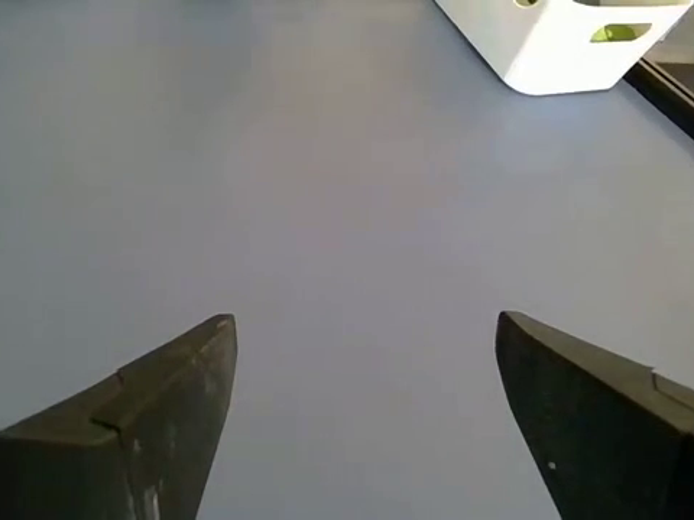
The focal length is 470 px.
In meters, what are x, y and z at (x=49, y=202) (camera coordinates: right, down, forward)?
(-0.166, -0.032, 0.250)

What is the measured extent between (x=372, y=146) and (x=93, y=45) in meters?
0.23

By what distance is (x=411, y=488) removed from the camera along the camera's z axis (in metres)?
0.20

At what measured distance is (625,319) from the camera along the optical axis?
0.915 ft

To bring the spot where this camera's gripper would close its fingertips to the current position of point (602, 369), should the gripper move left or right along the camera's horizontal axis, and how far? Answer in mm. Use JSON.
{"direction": "right", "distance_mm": 38}

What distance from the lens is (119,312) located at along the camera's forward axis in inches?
8.61

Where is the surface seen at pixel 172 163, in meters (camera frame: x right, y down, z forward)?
(-0.109, -0.060, 0.287)

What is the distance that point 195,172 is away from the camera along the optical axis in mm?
286

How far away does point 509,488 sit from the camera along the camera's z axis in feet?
0.67

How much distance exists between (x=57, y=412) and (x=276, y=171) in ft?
0.83

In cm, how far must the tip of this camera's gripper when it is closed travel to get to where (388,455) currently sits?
11.6

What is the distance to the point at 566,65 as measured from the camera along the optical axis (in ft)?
1.32

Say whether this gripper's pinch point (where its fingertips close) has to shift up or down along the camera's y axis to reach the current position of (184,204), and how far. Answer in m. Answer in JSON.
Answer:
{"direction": "up", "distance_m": 0.052}

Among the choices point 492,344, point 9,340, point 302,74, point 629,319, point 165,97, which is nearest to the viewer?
point 9,340

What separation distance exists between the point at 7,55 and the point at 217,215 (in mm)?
217

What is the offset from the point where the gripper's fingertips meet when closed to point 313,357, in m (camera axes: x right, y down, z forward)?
(-0.020, 0.028, 0.115)

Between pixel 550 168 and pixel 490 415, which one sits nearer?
pixel 490 415

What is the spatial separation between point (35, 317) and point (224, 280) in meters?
0.09

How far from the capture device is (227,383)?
0.10 m

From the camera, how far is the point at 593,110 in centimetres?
42.5

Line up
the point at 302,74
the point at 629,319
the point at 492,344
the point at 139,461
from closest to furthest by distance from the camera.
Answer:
the point at 139,461
the point at 492,344
the point at 629,319
the point at 302,74

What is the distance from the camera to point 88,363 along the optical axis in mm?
201

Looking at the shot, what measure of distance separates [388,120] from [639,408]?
31.6 centimetres

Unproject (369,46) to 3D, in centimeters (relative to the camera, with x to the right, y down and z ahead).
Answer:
(2.0, -19.2, 42.4)

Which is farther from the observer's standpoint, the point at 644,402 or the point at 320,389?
the point at 320,389

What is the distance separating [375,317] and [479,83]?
27.2 centimetres

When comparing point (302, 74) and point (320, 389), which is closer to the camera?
point (320, 389)
